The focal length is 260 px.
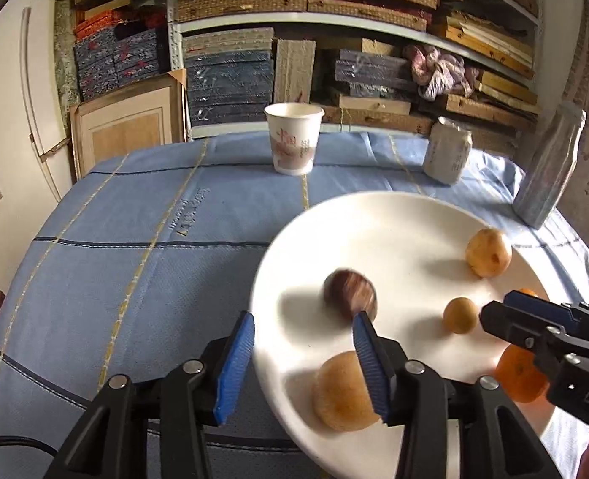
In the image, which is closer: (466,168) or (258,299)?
(258,299)

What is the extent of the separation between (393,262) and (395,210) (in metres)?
0.056

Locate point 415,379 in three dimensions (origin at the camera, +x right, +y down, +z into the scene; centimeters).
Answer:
(3.7, 4.3, 6.5)

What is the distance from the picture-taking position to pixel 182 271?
8.25 inches

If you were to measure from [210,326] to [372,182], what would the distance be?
10.36 inches

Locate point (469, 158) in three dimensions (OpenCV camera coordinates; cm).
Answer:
(33.8, -16.3, 40.4)

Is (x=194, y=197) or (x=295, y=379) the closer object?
(x=295, y=379)

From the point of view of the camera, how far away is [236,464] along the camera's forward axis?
10.4cm

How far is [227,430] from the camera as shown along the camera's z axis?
0.120m

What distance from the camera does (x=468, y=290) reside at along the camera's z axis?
0.618ft

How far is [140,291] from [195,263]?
0.056 metres

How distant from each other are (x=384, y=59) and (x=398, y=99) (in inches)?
8.16

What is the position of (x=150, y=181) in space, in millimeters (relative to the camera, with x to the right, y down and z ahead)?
(-205, -85, 325)

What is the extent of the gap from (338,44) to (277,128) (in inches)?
40.24

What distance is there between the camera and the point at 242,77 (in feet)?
3.147

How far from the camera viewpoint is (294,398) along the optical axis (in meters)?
0.114

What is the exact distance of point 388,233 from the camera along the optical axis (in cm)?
23.1

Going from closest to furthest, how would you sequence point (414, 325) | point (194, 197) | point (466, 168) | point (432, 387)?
point (432, 387), point (414, 325), point (194, 197), point (466, 168)

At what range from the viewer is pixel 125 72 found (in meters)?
0.860

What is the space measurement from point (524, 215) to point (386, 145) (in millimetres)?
262

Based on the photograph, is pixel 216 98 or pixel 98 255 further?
pixel 216 98

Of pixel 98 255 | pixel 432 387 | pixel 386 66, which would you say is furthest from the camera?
pixel 386 66

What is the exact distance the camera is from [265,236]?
0.244m
